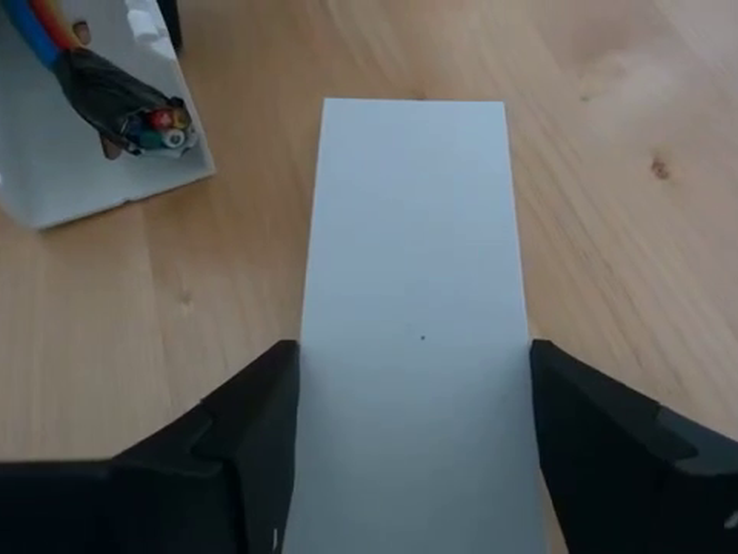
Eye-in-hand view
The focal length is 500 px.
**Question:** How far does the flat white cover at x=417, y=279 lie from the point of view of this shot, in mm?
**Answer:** I'd say 120 mm.

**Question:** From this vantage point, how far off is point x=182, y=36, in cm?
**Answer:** Roughly 16.7 cm.

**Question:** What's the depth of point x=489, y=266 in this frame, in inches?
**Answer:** Looks like 4.8 in.

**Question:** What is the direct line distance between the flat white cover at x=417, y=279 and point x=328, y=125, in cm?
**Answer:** approx 5.4 cm

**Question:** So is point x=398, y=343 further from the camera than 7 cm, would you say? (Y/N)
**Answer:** Y.

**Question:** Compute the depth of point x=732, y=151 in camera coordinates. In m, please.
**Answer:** That's 0.153 m.

